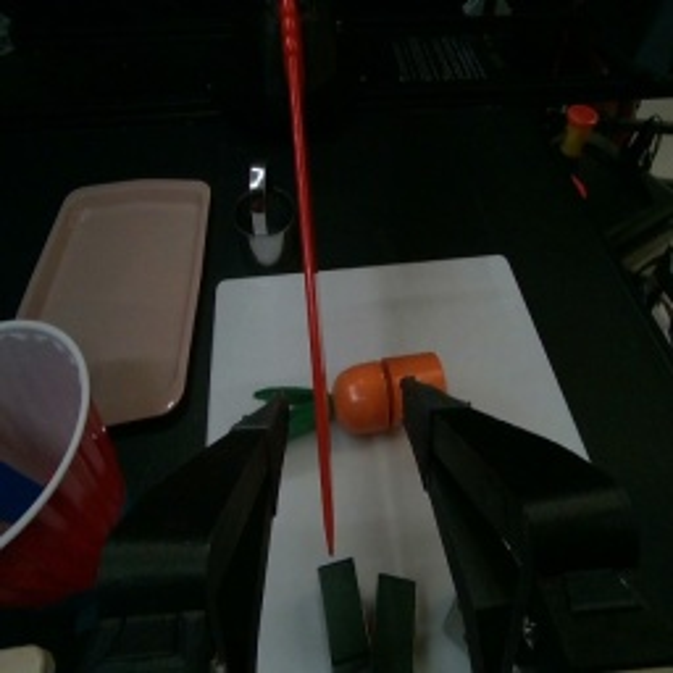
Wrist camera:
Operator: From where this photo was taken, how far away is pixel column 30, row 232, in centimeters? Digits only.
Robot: 39.9
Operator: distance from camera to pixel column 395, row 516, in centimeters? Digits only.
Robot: 27.3
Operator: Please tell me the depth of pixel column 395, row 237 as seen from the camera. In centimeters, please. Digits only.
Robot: 40.6
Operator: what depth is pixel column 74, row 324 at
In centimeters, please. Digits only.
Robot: 34.4
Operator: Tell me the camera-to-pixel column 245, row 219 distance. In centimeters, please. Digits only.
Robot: 37.8
